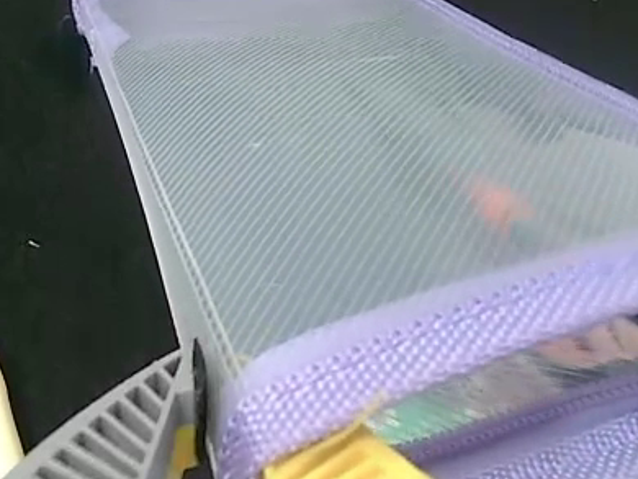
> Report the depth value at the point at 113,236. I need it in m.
~0.283m
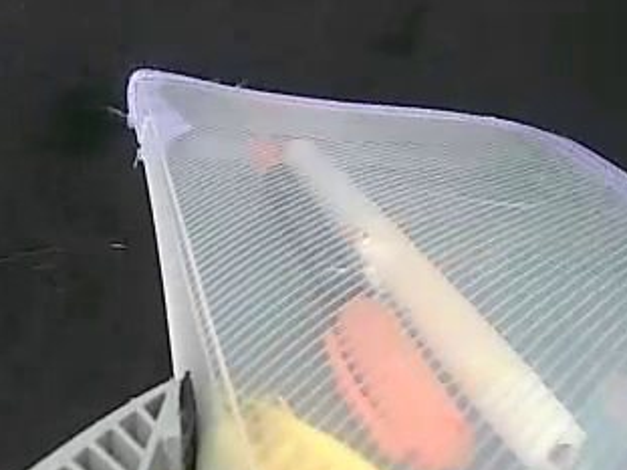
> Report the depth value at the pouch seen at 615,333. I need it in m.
~0.214m
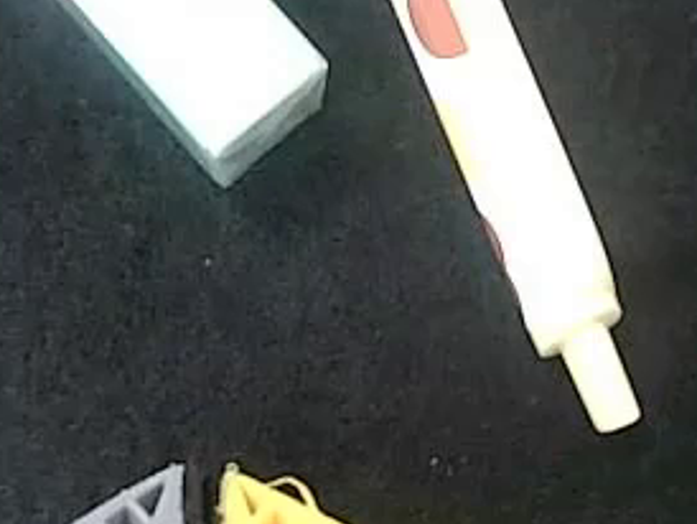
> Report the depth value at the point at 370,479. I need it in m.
~0.153m
